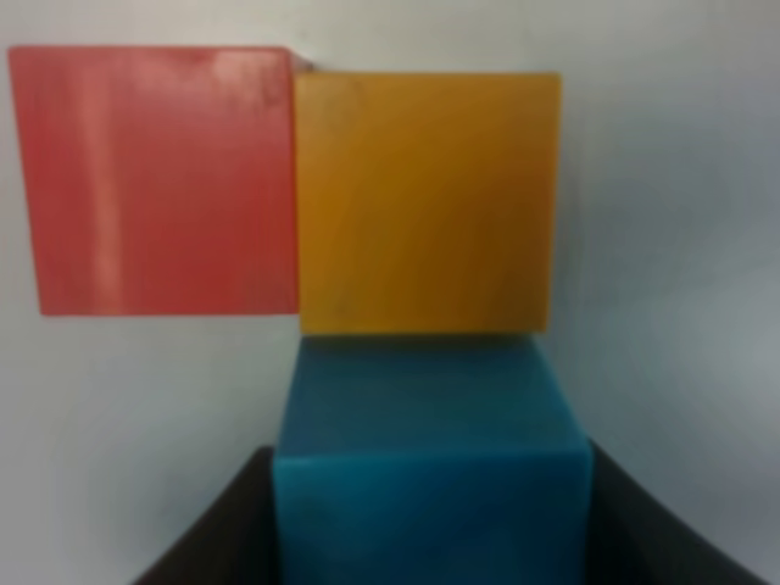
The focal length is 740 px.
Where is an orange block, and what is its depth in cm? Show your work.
Location: (427, 171)
Endpoints: (428, 74), (428, 332)
Apparent size = 332 - 74 = 258 px
Physical size ≈ 4.2 cm
Depth = focal length * physical size / apparent size = 740 * 4.2 / 258 = 12.0 cm
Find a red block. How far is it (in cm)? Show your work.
Location: (159, 149)
Endpoints: (26, 180), (293, 180)
Apparent size = 293 - 26 = 267 px
Physical size ≈ 4.2 cm
Depth = focal length * physical size / apparent size = 740 * 4.2 / 267 = 11.6 cm
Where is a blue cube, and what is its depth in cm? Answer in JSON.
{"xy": [434, 457], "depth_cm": 9.6}
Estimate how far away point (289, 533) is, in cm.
9.8
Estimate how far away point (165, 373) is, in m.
0.156
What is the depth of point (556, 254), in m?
0.157
